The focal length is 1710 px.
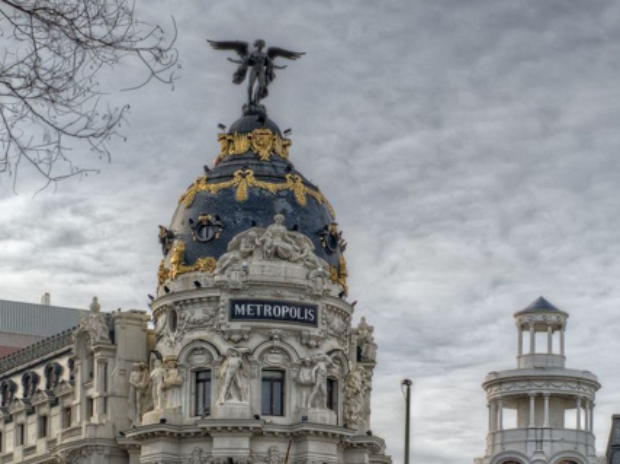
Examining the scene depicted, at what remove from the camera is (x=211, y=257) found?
3025 inches

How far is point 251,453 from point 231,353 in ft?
14.5

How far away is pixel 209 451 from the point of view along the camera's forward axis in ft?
245

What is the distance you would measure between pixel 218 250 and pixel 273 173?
4.91m

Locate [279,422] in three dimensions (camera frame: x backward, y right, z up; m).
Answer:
(-75.00, -1.33, -8.35)

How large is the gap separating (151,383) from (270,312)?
676 centimetres

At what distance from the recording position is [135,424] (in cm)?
7771

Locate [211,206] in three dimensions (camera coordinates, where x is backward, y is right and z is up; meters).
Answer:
(-77.89, -4.49, 1.16)

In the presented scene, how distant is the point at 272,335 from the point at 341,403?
5.41 m

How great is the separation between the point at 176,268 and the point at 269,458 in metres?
9.82

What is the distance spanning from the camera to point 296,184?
79090mm

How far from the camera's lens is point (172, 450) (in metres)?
75.5

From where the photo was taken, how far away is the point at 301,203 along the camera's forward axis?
7860 centimetres

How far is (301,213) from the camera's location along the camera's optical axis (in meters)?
78.4

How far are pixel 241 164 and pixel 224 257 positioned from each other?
5.67 meters

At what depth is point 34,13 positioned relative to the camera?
2180 cm

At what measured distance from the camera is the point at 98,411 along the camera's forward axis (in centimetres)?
7871

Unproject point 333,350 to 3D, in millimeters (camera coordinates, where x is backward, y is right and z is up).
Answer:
(-77022, 1041, -5309)
